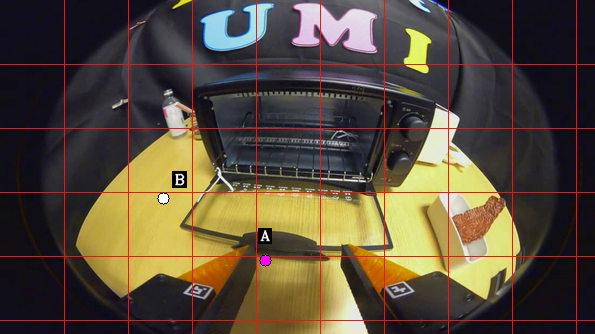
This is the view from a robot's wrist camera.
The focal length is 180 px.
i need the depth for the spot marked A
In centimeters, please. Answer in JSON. {"result_cm": 19.1}
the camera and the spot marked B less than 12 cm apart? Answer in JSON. {"result": false}
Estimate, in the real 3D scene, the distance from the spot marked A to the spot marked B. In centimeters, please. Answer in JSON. {"result_cm": 25.7}
